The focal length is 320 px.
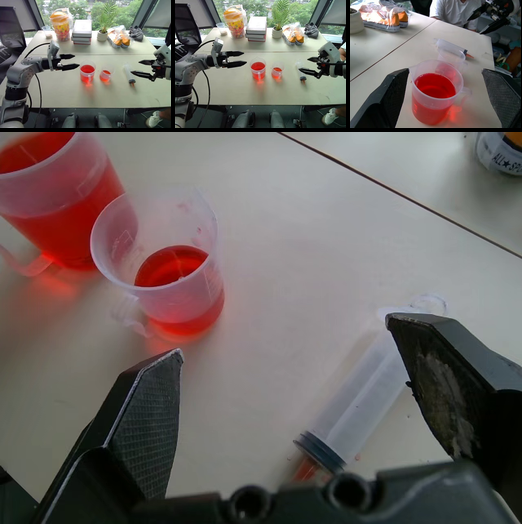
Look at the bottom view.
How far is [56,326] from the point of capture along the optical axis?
253 mm

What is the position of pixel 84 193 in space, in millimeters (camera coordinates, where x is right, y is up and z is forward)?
(-117, 92, 219)

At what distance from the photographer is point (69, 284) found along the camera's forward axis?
0.869 ft

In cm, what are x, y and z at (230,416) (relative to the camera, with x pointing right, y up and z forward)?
(-1.9, -6.5, 23.9)

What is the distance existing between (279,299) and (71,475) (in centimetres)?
23.1

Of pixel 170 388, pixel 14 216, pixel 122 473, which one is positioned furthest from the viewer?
pixel 14 216

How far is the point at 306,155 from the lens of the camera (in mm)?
334

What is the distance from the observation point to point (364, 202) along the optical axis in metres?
0.319

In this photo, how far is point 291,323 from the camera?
268 mm

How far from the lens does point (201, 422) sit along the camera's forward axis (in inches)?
9.29

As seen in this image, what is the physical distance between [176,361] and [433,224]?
12.33 inches

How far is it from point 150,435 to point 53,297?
9.38 inches

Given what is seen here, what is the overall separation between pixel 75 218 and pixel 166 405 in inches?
8.05

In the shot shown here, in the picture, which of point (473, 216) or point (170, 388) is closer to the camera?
point (170, 388)

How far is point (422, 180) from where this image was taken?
33.3 cm

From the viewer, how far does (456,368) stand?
68mm

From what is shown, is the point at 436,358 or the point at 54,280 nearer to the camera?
the point at 436,358

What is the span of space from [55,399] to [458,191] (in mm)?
417

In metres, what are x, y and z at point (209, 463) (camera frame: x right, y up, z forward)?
(-0.033, -0.095, 0.226)

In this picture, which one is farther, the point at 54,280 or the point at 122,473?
the point at 54,280

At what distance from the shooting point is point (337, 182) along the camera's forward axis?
325 mm

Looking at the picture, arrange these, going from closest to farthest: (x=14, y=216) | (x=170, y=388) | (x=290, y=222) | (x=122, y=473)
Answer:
(x=122, y=473) → (x=170, y=388) → (x=14, y=216) → (x=290, y=222)

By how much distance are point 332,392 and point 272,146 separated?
258 millimetres
